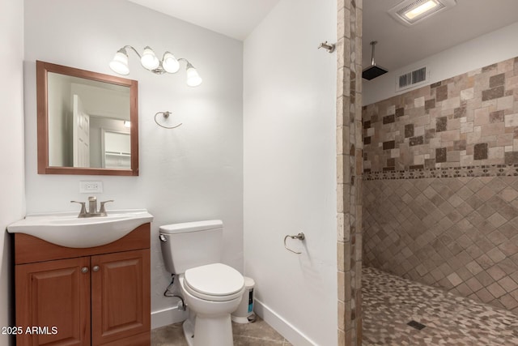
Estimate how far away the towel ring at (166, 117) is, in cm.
201.2
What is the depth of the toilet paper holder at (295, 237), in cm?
165.6
